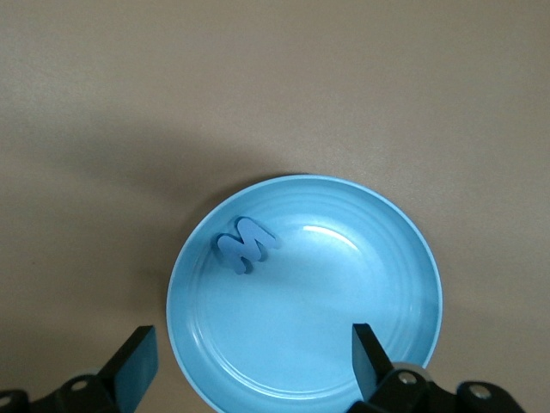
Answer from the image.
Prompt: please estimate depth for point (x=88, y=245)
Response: 24.9 cm.

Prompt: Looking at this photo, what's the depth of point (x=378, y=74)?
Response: 24.4 cm.

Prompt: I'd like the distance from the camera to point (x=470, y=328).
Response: 26.9 cm.

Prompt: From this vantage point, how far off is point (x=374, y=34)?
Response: 24.1 cm.

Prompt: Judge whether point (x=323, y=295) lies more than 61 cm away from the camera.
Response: No.

